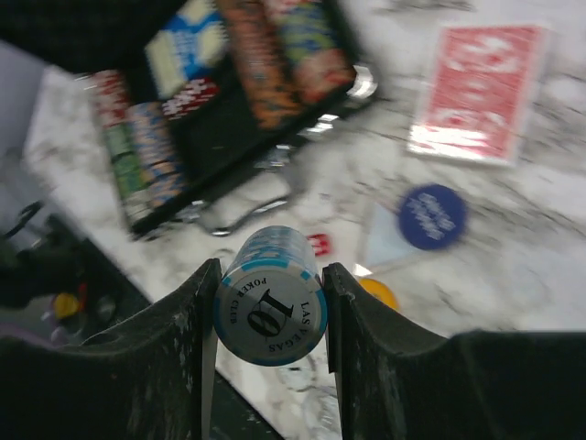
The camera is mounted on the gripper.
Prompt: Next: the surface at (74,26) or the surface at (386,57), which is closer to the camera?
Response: surface at (386,57)

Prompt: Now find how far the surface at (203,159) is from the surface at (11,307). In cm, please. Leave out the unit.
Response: 29.4

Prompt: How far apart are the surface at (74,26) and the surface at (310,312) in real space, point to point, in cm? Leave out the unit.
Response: 43.5

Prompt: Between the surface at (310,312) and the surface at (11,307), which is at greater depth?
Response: surface at (11,307)

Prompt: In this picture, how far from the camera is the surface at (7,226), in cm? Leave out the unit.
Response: 62.0

